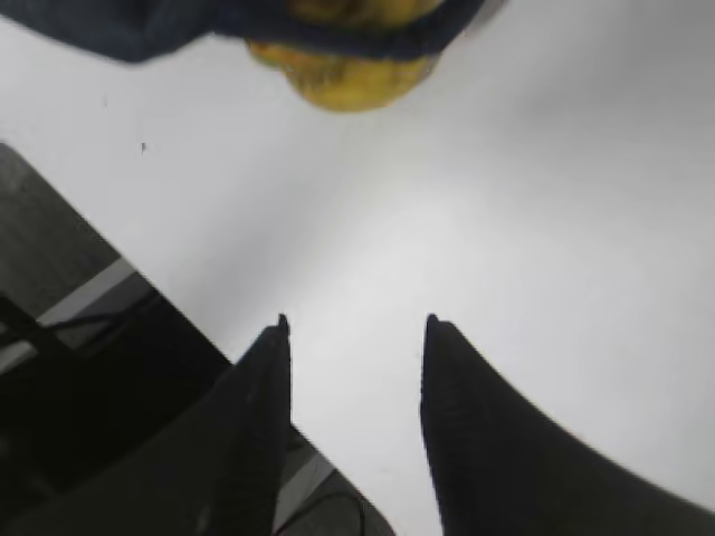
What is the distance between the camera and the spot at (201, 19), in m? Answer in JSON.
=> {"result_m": 0.147}
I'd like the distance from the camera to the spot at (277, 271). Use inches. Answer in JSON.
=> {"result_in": 12.2}
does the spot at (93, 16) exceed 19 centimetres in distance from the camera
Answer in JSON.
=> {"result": false}
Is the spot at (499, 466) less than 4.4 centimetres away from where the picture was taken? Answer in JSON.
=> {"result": false}
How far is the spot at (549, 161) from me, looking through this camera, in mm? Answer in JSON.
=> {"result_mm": 258}
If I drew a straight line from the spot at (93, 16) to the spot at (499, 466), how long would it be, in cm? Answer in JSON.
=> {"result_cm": 15.5}
